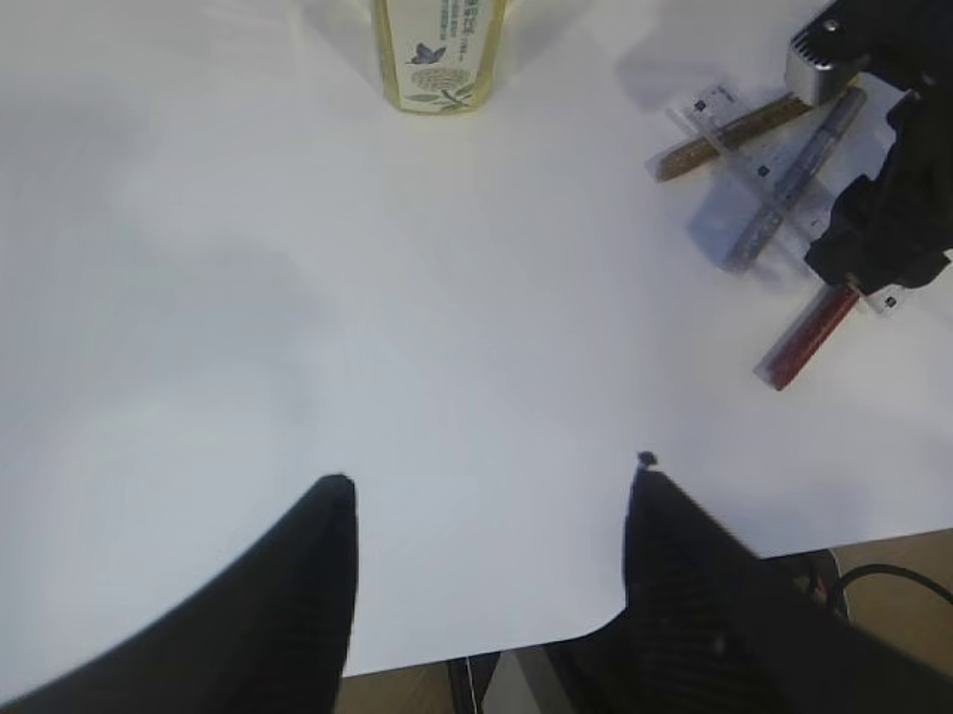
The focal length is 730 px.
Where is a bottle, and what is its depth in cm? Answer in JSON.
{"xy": [438, 45], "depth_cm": 32.8}
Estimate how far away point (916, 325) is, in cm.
42.1
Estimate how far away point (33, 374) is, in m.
0.379
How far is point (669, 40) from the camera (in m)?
0.426
